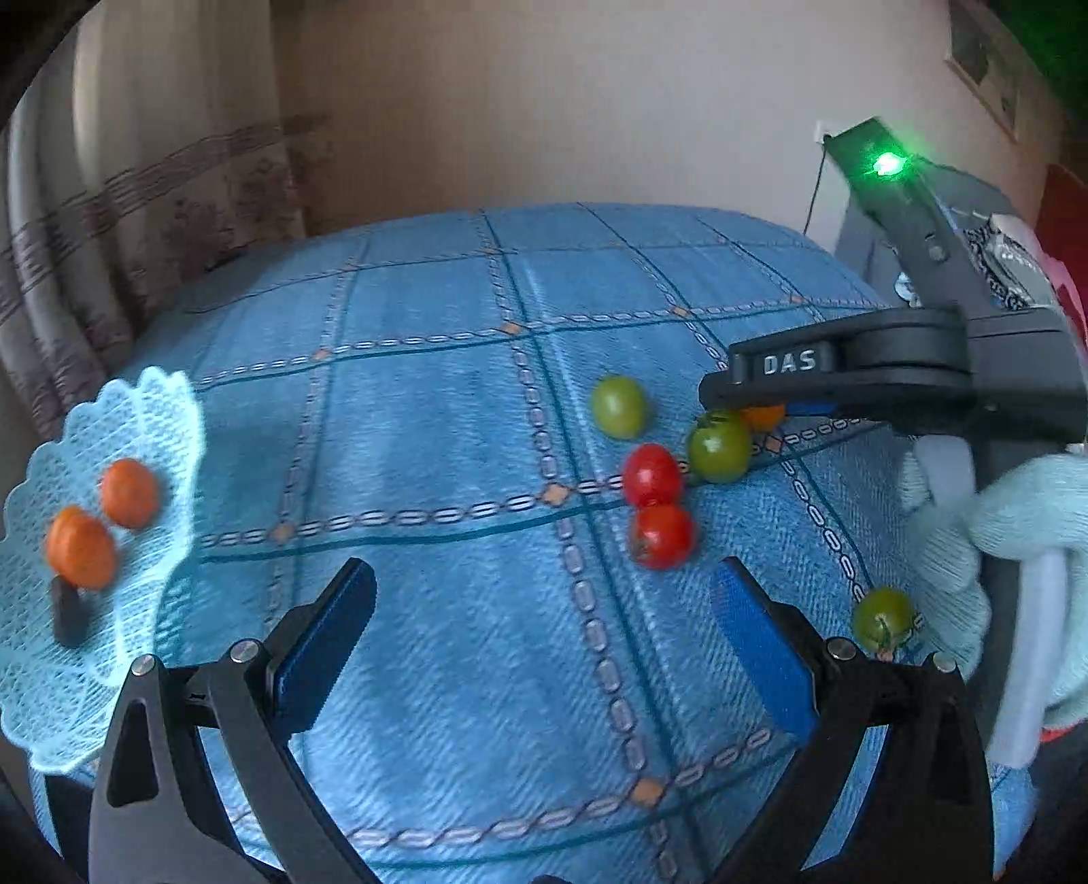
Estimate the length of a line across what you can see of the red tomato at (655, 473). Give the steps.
Physical span ~ 2.5 cm
Edges: (621, 479), (679, 470)
Span in pixels = sqrt((679 - 621)**2 + (479 - 470)**2) = 59 px
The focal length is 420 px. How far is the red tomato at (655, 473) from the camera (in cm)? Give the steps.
Distance from the camera = focal length * physical span / span in pixels = 420 * 2.5 / 59 = 17.8 cm
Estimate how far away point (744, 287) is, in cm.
31.9
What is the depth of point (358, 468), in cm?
18.7
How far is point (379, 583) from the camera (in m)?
0.151
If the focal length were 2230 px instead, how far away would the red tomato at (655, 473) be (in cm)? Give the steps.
Distance from the camera = focal length * physical span / span in pixels = 2230 * 2.5 / 59 = 94.5 cm
